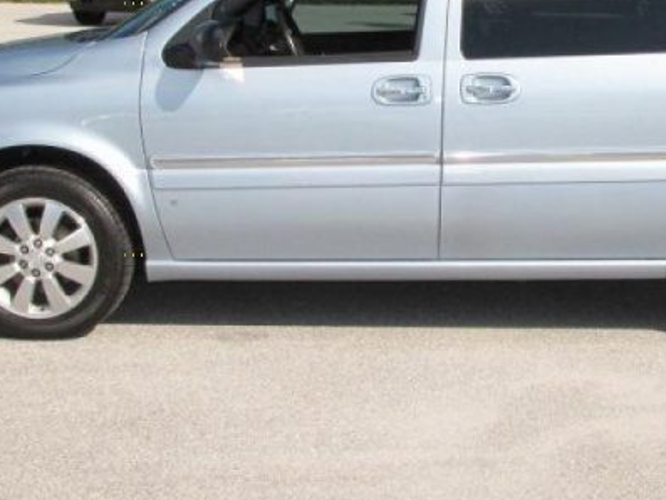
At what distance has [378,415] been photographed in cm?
515

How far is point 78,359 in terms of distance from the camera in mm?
5878

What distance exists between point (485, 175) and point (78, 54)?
177cm

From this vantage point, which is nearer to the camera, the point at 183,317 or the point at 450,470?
the point at 450,470

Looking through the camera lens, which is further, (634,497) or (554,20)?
(554,20)

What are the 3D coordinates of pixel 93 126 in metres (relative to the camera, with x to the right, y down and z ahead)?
(-0.97, -0.50, 5.90)

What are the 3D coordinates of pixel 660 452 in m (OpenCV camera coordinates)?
(1.10, 0.68, 4.75)

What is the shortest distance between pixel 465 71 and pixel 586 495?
1999mm

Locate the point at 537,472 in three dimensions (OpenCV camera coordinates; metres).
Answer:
(0.66, 0.72, 4.60)

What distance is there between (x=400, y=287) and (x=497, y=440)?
213cm

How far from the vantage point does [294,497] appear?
4449mm

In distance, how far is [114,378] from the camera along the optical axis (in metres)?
5.63

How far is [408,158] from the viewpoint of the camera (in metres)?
5.77

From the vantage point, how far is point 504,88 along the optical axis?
5692mm

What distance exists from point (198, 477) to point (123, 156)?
1.75 m

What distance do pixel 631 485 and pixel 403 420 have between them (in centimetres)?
93

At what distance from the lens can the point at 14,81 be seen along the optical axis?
5989 mm

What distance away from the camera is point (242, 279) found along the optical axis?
607 centimetres

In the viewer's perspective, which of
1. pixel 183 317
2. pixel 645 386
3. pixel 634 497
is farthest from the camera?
pixel 183 317

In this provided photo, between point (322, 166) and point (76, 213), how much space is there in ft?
3.40

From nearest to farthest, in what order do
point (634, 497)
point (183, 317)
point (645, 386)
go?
point (634, 497) < point (645, 386) < point (183, 317)

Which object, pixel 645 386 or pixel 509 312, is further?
pixel 509 312

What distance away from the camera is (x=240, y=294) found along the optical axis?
22.5ft
